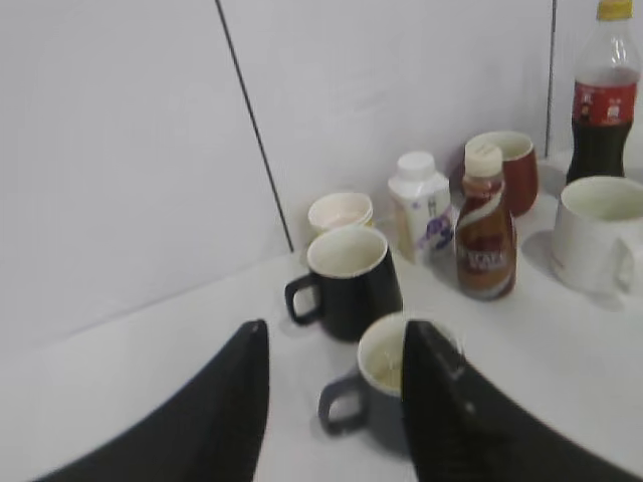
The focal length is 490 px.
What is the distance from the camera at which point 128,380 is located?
0.518 metres

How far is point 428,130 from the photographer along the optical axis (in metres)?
0.637

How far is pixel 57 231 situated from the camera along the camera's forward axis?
0.528 m

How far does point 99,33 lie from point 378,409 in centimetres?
40.2

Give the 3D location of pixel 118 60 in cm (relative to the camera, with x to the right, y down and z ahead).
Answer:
(-19.1, -15.4, 46.8)

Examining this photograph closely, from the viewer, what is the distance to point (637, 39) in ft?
2.287

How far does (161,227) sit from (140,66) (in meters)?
0.179

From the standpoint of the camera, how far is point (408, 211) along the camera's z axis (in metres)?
0.540

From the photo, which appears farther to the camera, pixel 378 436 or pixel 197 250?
pixel 197 250

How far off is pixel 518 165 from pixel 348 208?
0.206 meters

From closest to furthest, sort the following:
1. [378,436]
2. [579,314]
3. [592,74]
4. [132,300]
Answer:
[378,436], [579,314], [592,74], [132,300]

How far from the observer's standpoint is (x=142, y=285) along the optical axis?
595 mm

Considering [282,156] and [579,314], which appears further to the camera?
[282,156]

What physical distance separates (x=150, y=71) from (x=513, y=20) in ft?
1.415

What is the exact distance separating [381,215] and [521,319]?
246mm

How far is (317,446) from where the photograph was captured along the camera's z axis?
41.2 centimetres

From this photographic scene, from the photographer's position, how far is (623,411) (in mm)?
384

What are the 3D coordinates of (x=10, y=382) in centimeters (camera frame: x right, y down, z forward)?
(-34.3, 17.4, 55.0)

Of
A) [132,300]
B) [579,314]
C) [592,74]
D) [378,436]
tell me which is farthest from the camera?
[132,300]

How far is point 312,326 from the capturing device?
529mm

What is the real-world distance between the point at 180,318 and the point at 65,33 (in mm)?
320

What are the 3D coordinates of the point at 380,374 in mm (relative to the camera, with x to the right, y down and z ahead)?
(47, 120, 397)
